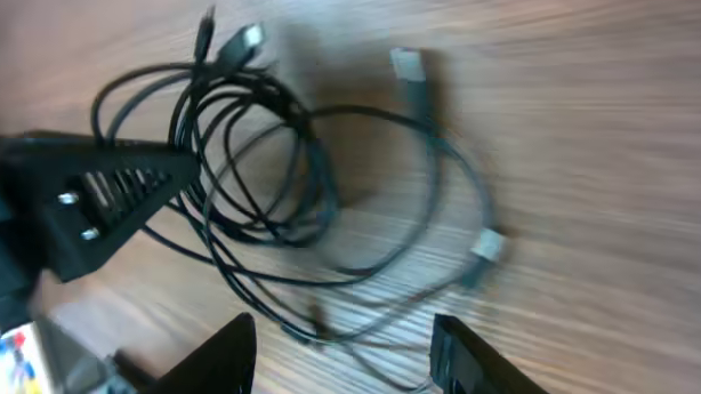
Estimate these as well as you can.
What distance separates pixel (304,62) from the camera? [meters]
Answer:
~0.209 m.
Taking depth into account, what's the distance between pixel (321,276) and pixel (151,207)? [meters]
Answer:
~0.109 m.
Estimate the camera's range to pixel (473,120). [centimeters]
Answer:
~16.1 cm.
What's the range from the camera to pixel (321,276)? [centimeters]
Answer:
~24.2 cm.
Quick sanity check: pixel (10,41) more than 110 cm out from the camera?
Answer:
No.
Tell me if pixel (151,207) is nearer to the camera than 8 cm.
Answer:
No.
